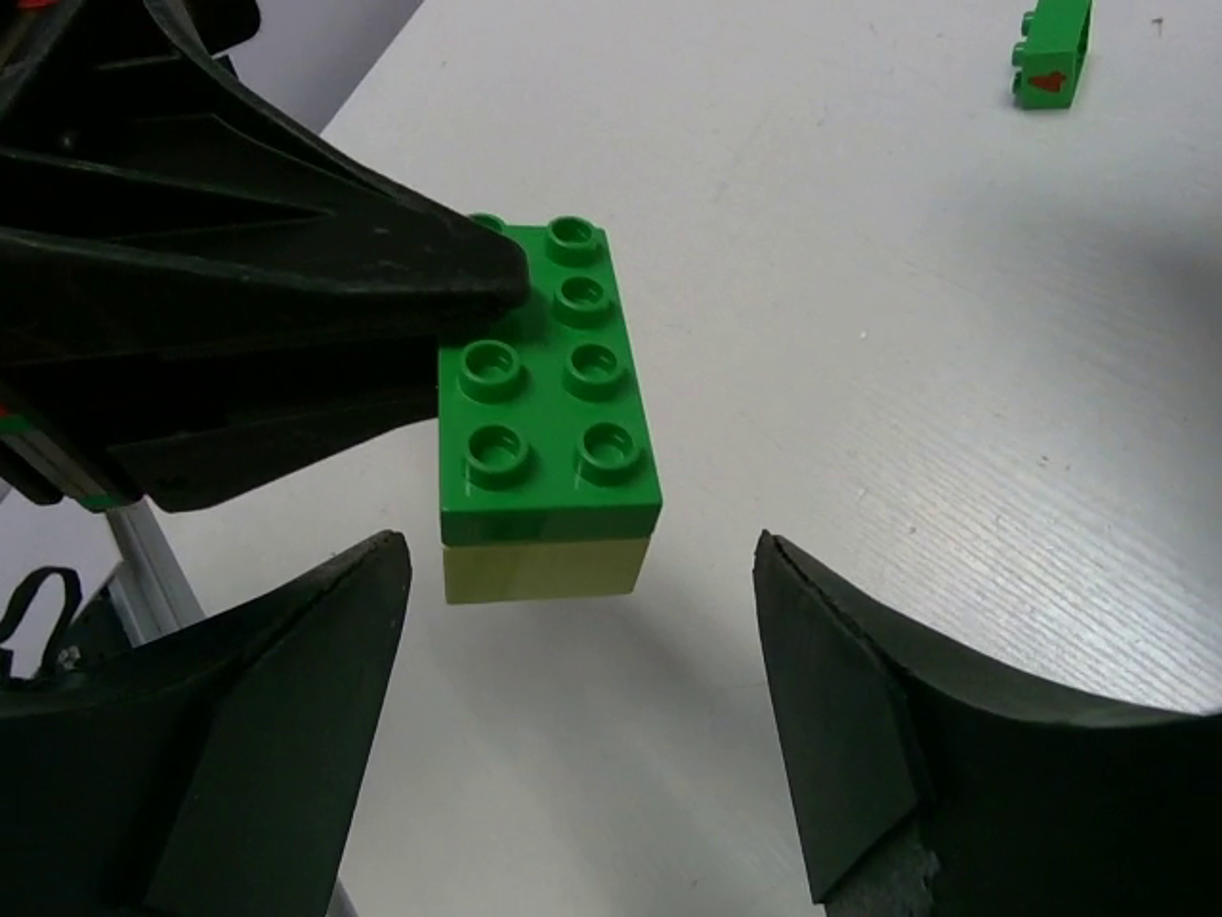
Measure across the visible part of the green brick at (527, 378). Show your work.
Real span ≈ 3.1 cm
Opposite edges: (440, 382), (634, 375)
Span in the image = sqrt((634 - 440)^2 + (382 - 375)^2) = 194 px
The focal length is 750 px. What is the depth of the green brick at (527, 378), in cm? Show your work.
Distance from the camera = focal length * real span / span in the image = 750 * 3.1 / 194 = 12.0 cm
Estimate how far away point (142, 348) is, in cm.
11.2
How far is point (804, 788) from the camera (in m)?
0.116
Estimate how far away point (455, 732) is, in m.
0.354
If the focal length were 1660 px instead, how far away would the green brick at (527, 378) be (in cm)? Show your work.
Distance from the camera = focal length * real span / span in the image = 1660 * 3.1 / 194 = 26.5 cm
